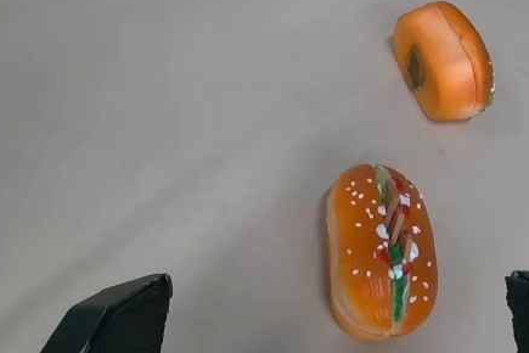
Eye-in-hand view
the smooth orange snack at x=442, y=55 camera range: 26.7 cm
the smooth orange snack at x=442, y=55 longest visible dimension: 6.9 cm
